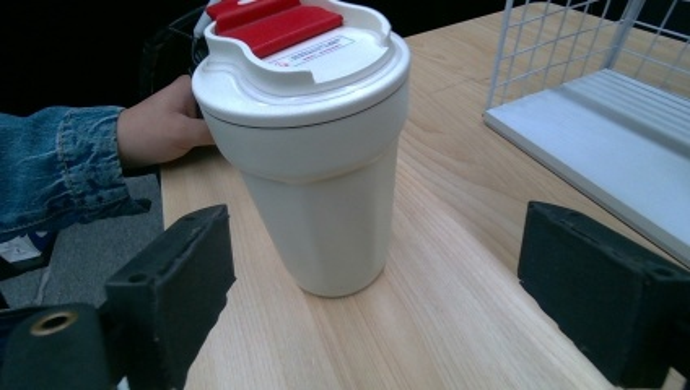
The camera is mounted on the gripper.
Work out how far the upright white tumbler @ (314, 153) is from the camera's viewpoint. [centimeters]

13.0 centimetres

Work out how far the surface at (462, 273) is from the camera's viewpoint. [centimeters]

22.5 centimetres

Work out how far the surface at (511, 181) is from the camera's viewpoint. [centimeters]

27.9 centimetres

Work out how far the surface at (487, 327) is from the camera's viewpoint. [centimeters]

20.0 centimetres

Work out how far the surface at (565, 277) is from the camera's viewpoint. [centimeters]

8.0 centimetres

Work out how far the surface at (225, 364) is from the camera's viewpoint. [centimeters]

20.0 centimetres

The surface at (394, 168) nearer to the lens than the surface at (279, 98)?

nope

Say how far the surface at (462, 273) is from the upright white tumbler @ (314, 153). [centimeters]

14.4 centimetres

